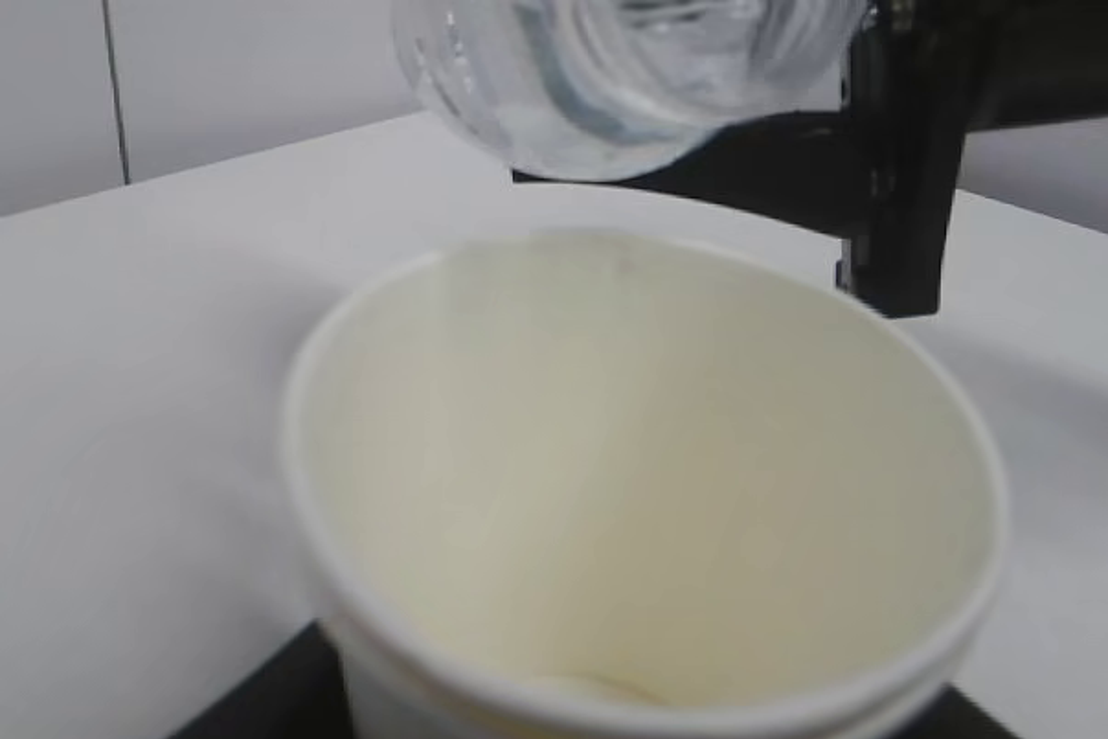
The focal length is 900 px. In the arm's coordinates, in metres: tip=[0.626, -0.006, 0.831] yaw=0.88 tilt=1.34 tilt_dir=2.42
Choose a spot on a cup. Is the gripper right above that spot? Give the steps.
Cup: pixel (644, 552)
Where the gripper would land: below the picture
Gap right in the picture ≈ 0.006 m
Gap up in the picture ≈ 0.021 m
Picture right, in the arm's axes = (cos(yaw), sin(yaw)) = (cos(0.88), sin(0.88)) = (0.637, 0.771)
Picture up, in the arm's axes = (-sin(yaw), cos(yaw)) = (-0.771, 0.637)
Move = gap right × picture right + gap up × picture up = 0.006 × (0.637, 0.771) + 0.021 × (-0.771, 0.637) = (-0.012, 0.018) m
Goal = tip + move = (0.626, -0.006) + (-0.012, 0.018) = (0.614, 0.012) m
Distance to move = √((-0.012)² + 0.018²) = 0.022 m
Lined up (within 0.02 m)? 0.022 ≥ 0.02, so no
